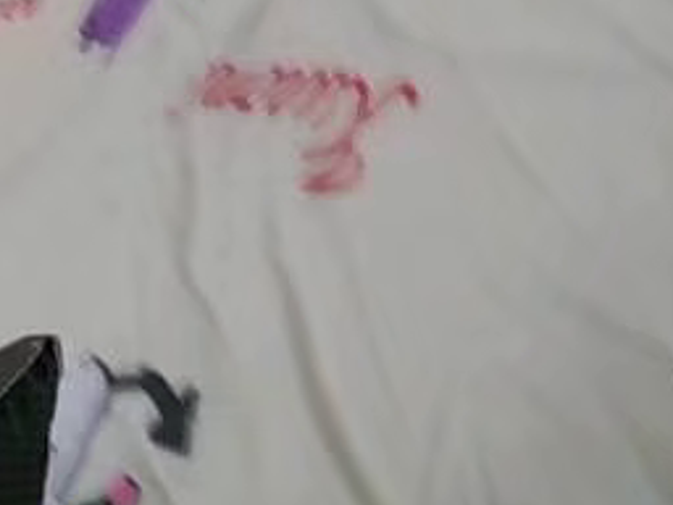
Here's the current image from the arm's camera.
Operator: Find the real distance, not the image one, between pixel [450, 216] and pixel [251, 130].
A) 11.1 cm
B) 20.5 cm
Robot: A)
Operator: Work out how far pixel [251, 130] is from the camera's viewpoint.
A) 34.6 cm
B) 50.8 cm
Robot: A)
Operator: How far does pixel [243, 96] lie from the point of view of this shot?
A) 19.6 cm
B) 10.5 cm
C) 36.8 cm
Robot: C)
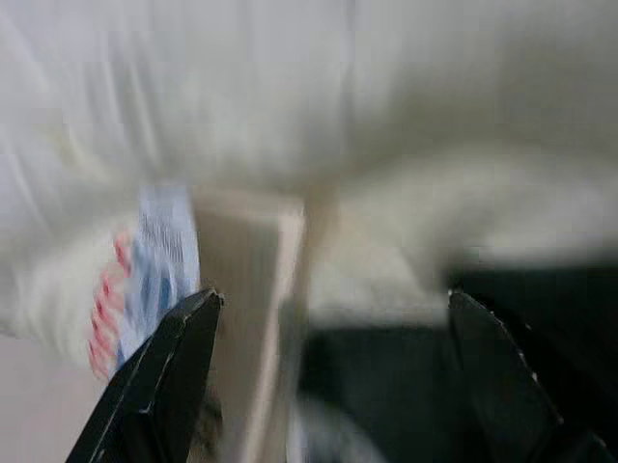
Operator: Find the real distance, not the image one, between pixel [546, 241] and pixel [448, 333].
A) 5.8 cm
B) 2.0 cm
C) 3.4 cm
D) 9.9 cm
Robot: C)
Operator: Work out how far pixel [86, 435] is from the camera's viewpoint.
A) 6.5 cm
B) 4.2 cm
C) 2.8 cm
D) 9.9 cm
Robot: A)
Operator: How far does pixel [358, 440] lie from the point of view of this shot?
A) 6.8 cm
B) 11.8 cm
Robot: B)
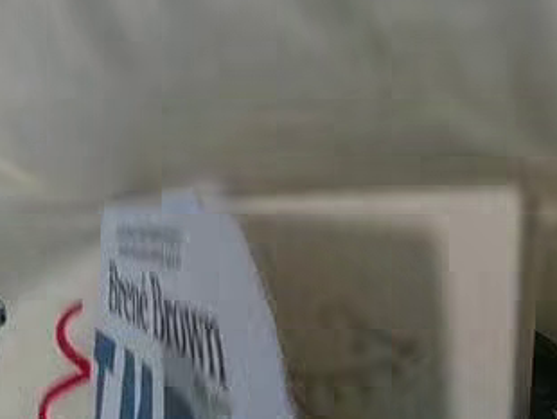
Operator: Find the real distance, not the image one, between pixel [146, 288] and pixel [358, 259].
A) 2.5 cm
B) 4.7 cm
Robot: B)
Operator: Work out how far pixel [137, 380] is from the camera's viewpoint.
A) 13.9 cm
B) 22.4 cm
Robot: A)
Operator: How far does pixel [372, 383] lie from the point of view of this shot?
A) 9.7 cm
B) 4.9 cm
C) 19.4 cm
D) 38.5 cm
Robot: A)
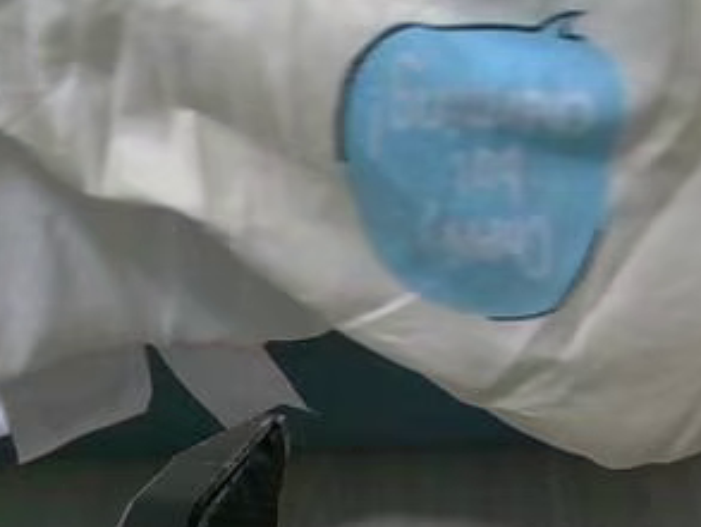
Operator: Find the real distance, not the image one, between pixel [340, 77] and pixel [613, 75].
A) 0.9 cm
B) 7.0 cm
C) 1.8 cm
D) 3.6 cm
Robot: B)
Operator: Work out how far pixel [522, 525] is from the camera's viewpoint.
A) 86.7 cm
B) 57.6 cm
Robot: B)
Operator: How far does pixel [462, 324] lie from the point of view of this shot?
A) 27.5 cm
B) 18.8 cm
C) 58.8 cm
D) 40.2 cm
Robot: A)
